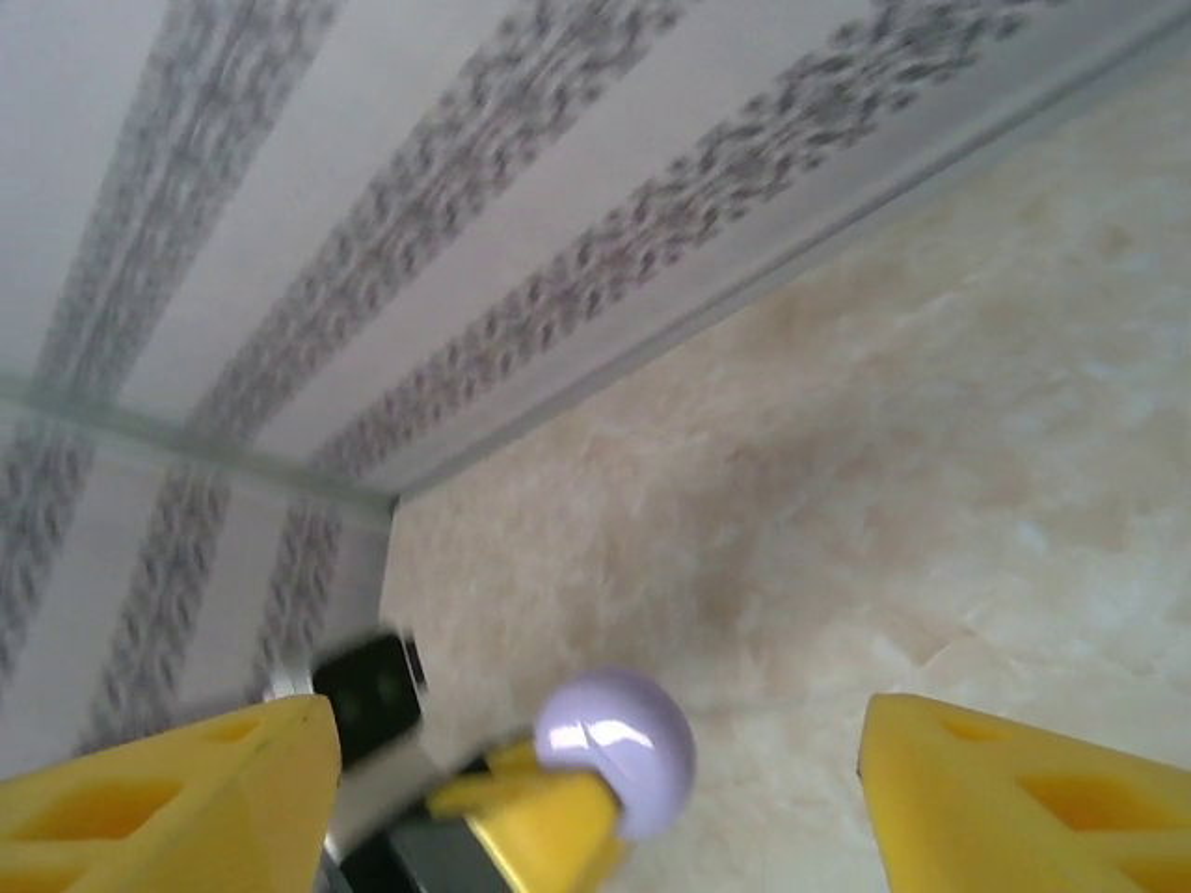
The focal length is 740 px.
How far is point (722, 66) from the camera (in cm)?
40.1
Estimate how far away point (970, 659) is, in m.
0.332
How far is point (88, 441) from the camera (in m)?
0.740
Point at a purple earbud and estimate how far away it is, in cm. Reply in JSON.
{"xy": [609, 720], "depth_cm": 20.0}
